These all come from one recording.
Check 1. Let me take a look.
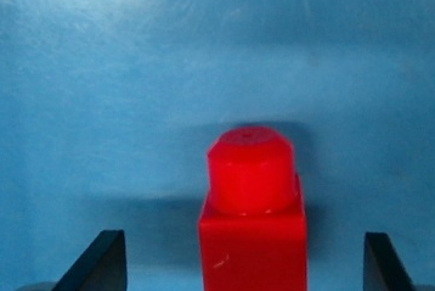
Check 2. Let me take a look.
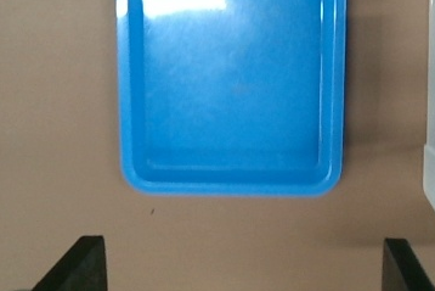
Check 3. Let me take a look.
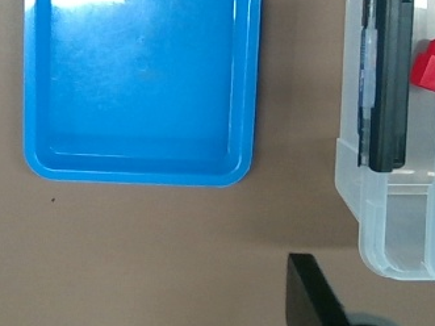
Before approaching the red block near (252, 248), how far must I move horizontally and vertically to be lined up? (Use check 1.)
right: 0.4 centimetres; up: 1.8 centimetres
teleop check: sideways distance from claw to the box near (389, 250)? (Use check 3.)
right: 21.9 centimetres
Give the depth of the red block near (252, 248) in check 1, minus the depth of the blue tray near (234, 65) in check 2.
-43.9 centimetres
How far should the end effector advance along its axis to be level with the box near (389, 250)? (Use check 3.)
roughly 30.8 centimetres
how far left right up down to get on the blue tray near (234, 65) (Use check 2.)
left: 3.9 centimetres; up: 5.4 centimetres
